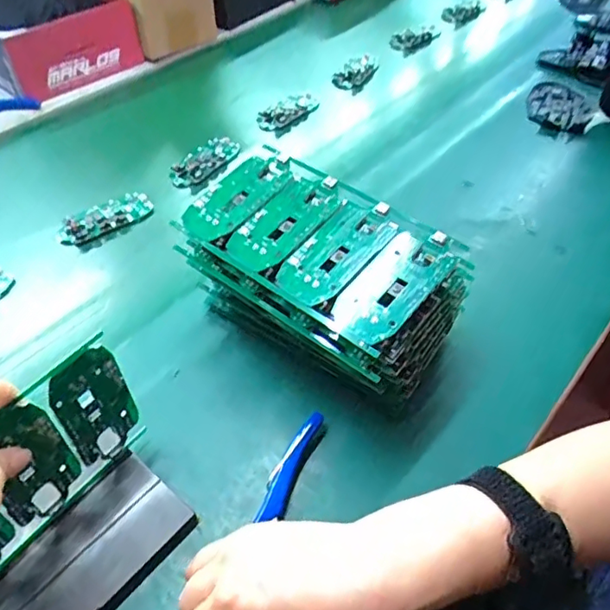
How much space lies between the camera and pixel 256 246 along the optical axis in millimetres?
396

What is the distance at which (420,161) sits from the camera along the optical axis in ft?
2.27

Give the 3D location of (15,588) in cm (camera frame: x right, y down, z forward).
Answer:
(-17.1, 16.7, 32.7)

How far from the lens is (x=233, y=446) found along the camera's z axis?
403 millimetres

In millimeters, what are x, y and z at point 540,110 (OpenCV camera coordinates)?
(306, -254, 724)

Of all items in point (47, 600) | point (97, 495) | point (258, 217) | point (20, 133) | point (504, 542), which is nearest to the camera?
point (504, 542)

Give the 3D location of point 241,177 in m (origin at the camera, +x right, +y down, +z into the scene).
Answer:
(-0.050, -0.100, 0.436)

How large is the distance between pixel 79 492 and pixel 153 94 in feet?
2.10

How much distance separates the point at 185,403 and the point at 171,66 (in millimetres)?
592

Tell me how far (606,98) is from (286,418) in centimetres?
61.0

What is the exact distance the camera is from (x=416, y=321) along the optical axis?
36.9 cm

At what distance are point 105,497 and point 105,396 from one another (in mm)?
74

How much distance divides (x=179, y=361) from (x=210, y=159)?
0.28 meters

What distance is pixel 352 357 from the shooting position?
1.194ft

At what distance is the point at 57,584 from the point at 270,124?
54.7 centimetres

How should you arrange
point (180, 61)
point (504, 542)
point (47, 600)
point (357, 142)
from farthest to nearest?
point (180, 61) > point (357, 142) > point (47, 600) > point (504, 542)

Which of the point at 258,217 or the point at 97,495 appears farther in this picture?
the point at 258,217

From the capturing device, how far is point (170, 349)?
46.1cm

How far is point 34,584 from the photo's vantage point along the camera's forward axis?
33.1 centimetres

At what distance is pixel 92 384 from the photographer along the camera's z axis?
1.089 feet

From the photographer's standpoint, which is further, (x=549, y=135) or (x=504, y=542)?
(x=549, y=135)

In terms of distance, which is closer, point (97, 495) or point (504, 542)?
point (504, 542)

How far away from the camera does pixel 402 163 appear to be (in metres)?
0.67
